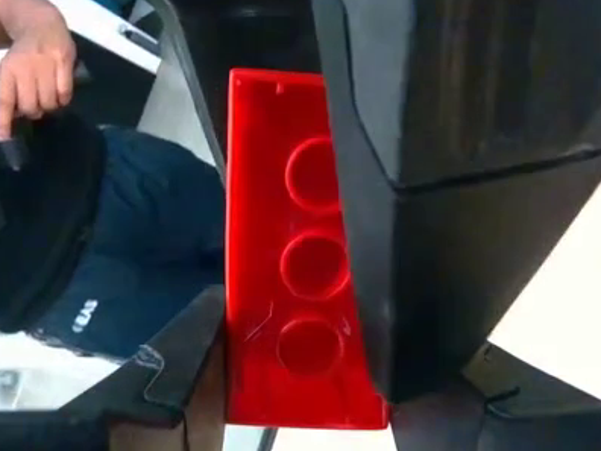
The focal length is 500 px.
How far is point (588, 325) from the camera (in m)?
0.338
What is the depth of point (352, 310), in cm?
8.4
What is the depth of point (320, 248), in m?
0.082
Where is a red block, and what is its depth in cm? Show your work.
Pixel: (301, 386)
Edges: (297, 73), (309, 426)
Size in pixels = sqrt((309 - 297)^2 + (426 - 73)^2) = 353 px
Actual size: about 6.2 cm
Depth = focal length * actual size / size in pixels = 500 * 6.2 / 353 = 8.8 cm
